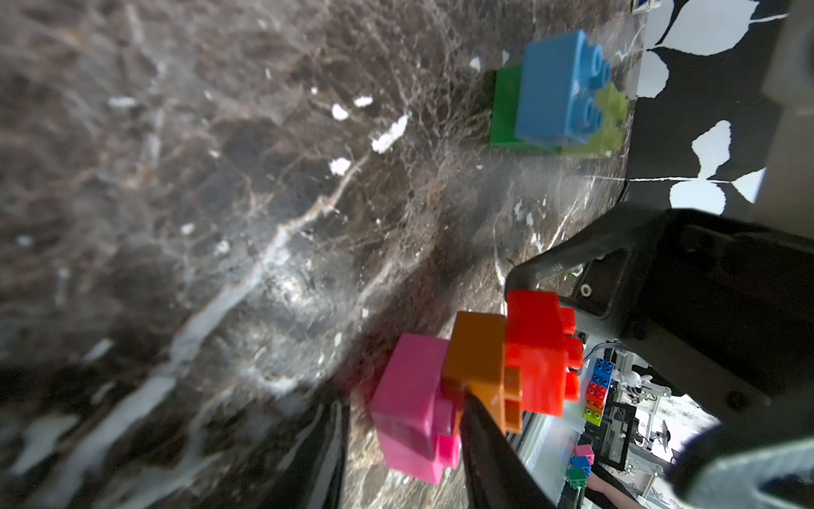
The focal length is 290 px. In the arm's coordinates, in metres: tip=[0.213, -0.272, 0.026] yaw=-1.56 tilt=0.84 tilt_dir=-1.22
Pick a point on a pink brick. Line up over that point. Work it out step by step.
Pink brick: pixel (411, 397)
Going straight down, the gripper lands at: (400, 408)
Offset right in the picture ≈ 0.000 m
Offset up in the picture ≈ 0.006 m
Picture right, in the arm's axes = (cos(yaw), sin(yaw)) = (cos(-1.56), sin(-1.56)) = (0.011, -1.000)
Picture up, in the arm's axes = (-sin(yaw), cos(yaw)) = (1.000, 0.011)
Move = offset right × picture right + offset up × picture up = 0.000 × (0.011, -1.000) + 0.006 × (1.000, 0.011) = (0.006, 0.000) m
New position = tip + move = (0.213, -0.272) + (0.006, 0.000) = (0.219, -0.272) m
Length of the move = √(0.006² + 0.000²) = 0.006 m
Lined up already (within 0.02 m)? 0.006 < 0.02, so yes
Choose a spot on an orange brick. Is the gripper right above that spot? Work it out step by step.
Orange brick: pixel (478, 348)
Going straight down, the gripper lands at: (400, 408)
Offset right in the picture ≈ 0.023 m
Offset up in the picture ≈ 0.017 m
Picture right, in the arm's axes = (cos(yaw), sin(yaw)) = (cos(-1.56), sin(-1.56)) = (0.011, -1.000)
Picture up, in the arm's axes = (-sin(yaw), cos(yaw)) = (1.000, 0.011)
Move = offset right × picture right + offset up × picture up = 0.023 × (0.011, -1.000) + 0.017 × (1.000, 0.011) = (0.017, -0.023) m
New position = tip + move = (0.213, -0.272) + (0.017, -0.023) = (0.230, -0.295) m
Length of the move = √(0.017² + (-0.023)²) = 0.029 m
Lined up (within 0.02 m)? 0.029 ≥ 0.02, so no
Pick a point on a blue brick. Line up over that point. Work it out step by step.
Blue brick: pixel (550, 88)
Going straight down, the gripper lands at: (400, 408)
Offset right in the picture ≈ 0.060 m
Offset up in the picture ≈ 0.099 m
Picture right, in the arm's axes = (cos(yaw), sin(yaw)) = (cos(-1.56), sin(-1.56)) = (0.011, -1.000)
Picture up, in the arm's axes = (-sin(yaw), cos(yaw)) = (1.000, 0.011)
Move = offset right × picture right + offset up × picture up = 0.060 × (0.011, -1.000) + 0.099 × (1.000, 0.011) = (0.100, -0.059) m
New position = tip + move = (0.213, -0.272) + (0.100, -0.059) = (0.313, -0.331) m
Length of the move = √(0.100² + (-0.059)²) = 0.116 m
Lined up already (within 0.02 m)? 0.116 ≥ 0.02, so no
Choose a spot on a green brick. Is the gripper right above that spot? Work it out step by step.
Green brick: pixel (503, 109)
Going straight down, the gripper lands at: (400, 408)
Offset right in the picture ≈ 0.078 m
Offset up in the picture ≈ 0.099 m
Picture right, in the arm's axes = (cos(yaw), sin(yaw)) = (cos(-1.56), sin(-1.56)) = (0.011, -1.000)
Picture up, in the arm's axes = (-sin(yaw), cos(yaw)) = (1.000, 0.011)
Move = offset right × picture right + offset up × picture up = 0.078 × (0.011, -1.000) + 0.099 × (1.000, 0.011) = (0.100, -0.077) m
New position = tip + move = (0.213, -0.272) + (0.100, -0.077) = (0.313, -0.349) m
Length of the move = √(0.100² + (-0.077)²) = 0.126 m
Lined up (within 0.02 m)? 0.126 ≥ 0.02, so no
